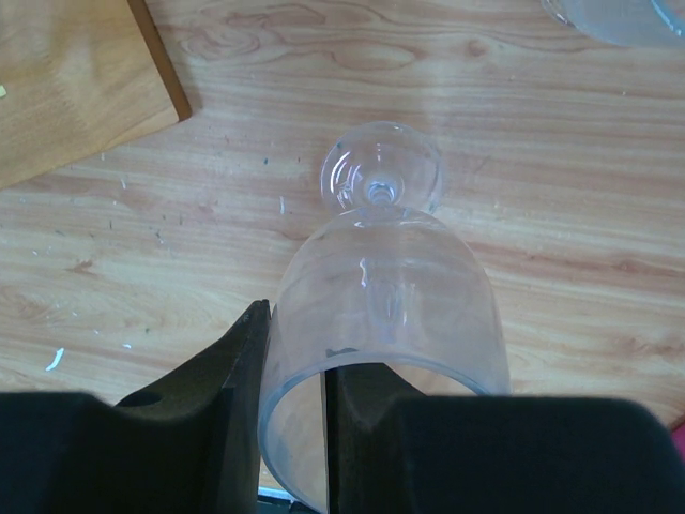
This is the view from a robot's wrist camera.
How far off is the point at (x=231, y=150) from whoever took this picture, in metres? Roughly 0.275 m.
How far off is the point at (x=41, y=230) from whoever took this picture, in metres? Roughly 0.311 m.
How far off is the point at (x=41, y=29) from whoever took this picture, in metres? Roughly 0.233 m.
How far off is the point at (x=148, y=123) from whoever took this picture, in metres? Roughly 0.251 m.
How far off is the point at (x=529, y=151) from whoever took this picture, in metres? Roughly 0.263 m.
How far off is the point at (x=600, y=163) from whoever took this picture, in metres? Roughly 0.263 m.
